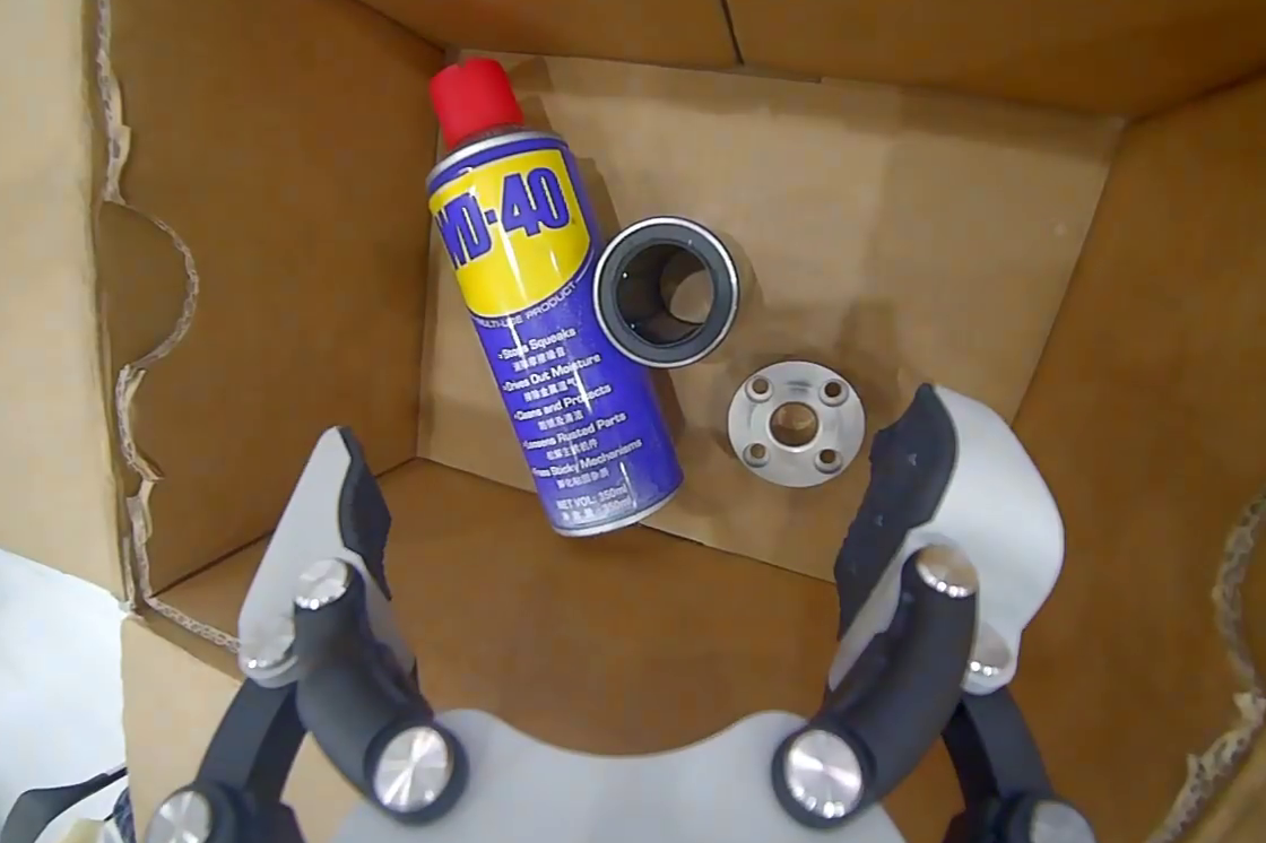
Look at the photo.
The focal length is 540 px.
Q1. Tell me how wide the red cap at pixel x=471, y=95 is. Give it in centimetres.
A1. 2.9 centimetres

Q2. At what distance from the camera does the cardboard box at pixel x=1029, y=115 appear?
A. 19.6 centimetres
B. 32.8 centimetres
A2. A. 19.6 centimetres

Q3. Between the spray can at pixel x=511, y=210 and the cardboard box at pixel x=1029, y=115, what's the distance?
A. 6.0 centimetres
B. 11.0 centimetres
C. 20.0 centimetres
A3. C. 20.0 centimetres

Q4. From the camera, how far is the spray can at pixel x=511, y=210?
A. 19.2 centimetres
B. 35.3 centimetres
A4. A. 19.2 centimetres

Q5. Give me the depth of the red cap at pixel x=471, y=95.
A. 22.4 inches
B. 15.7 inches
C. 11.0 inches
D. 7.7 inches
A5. D. 7.7 inches

